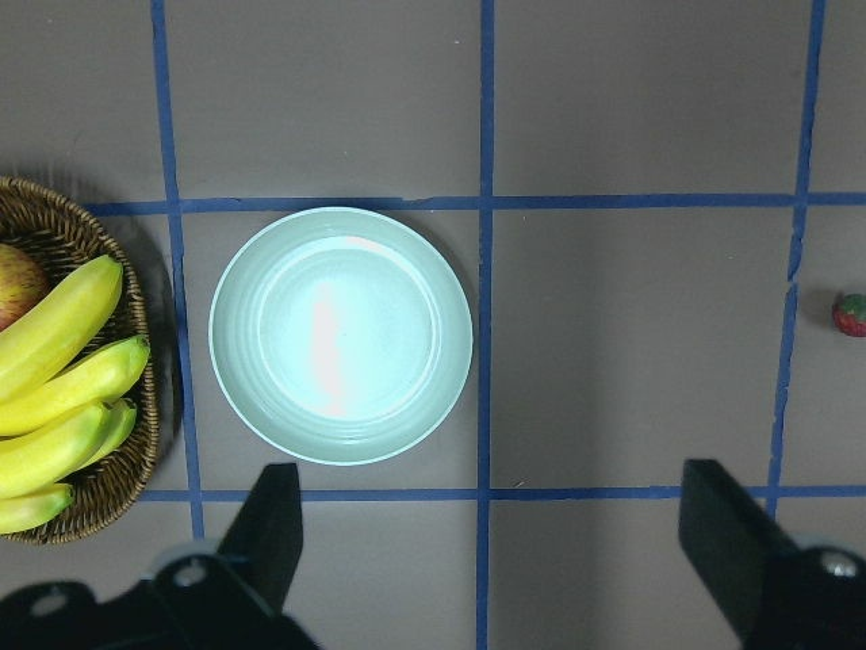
Is the width of the plate above 50 centimeters? True or false?
False
